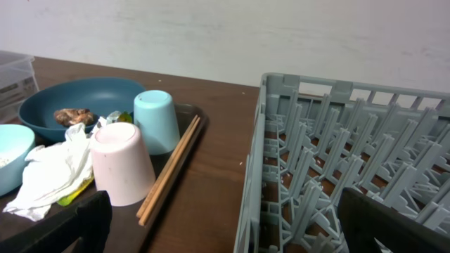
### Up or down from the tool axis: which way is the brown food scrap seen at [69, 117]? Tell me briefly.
Move down.

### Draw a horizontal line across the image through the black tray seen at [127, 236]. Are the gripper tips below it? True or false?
False.

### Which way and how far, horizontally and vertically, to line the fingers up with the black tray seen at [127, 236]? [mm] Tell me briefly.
106 mm left and 145 mm down, then it's aligned.

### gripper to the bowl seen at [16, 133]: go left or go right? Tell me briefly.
Left.

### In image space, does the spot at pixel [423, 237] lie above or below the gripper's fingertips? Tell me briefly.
In the photo, the spot at pixel [423, 237] is below the gripper's fingertips.

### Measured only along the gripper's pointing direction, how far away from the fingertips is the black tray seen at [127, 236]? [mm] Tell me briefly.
Close to 105 mm.

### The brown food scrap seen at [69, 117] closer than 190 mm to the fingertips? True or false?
False

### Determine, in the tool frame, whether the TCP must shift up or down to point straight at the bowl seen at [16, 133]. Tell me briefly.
Move down.

